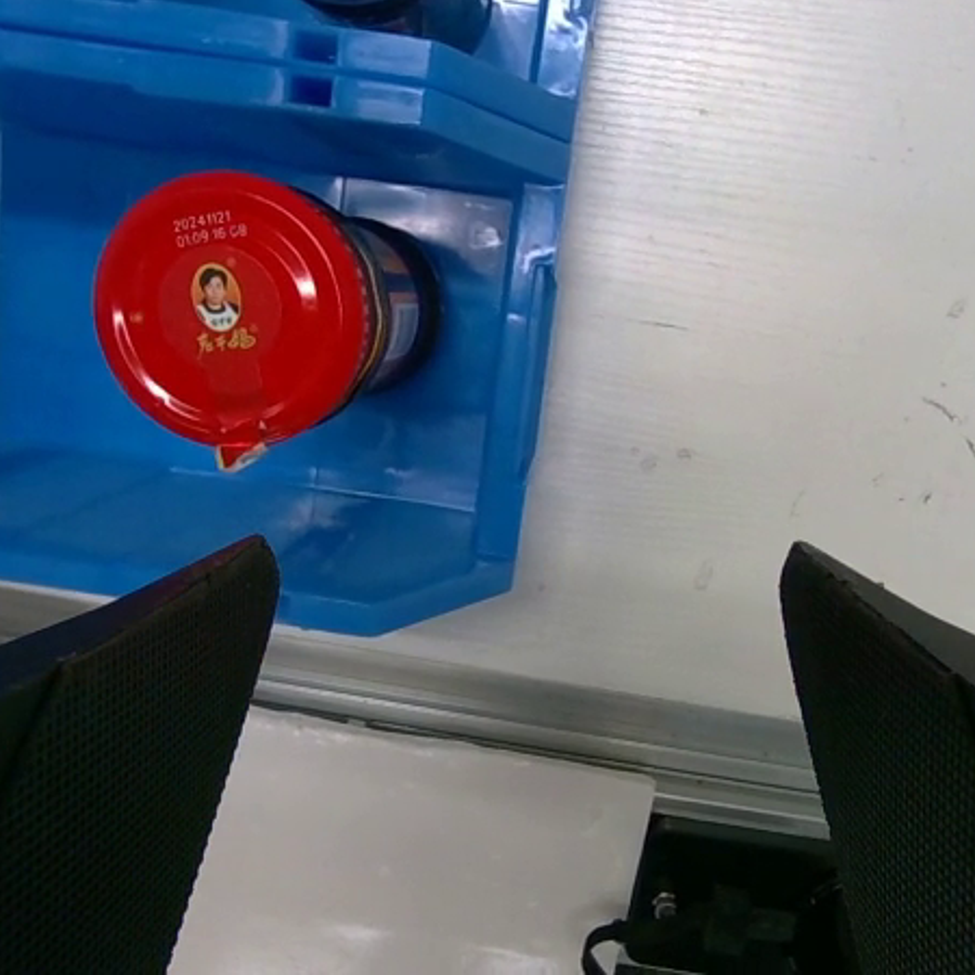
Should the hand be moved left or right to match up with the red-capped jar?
From what I can see, left.
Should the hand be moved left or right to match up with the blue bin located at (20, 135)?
From what I can see, left.
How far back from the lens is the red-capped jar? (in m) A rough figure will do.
About 0.20 m.
